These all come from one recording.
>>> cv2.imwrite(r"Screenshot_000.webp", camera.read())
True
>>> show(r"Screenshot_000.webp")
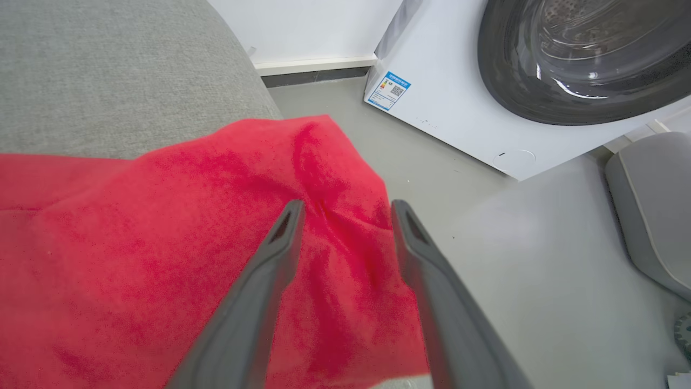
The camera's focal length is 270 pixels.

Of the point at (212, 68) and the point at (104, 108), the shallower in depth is the point at (104, 108).
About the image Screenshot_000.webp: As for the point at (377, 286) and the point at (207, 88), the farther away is the point at (207, 88).
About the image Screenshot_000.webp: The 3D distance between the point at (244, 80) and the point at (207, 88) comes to 0.033 meters.
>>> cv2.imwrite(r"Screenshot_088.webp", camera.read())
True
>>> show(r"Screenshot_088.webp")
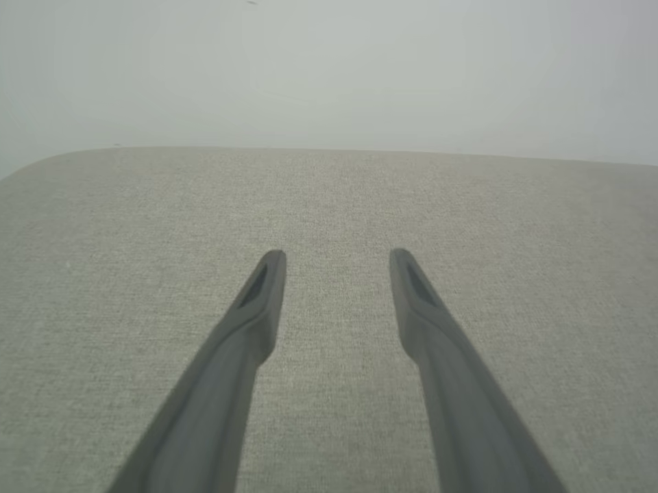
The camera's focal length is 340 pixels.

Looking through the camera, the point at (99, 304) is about 0.225 meters away.
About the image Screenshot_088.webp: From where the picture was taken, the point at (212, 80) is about 0.557 meters away.
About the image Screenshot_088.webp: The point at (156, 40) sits 0.521 meters from the camera.
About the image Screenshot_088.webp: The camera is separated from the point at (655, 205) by 0.335 meters.
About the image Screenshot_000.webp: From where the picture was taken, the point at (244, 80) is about 0.208 meters away.
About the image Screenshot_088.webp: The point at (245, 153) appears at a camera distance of 0.453 meters.
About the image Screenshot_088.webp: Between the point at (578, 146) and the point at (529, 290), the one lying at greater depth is the point at (578, 146).
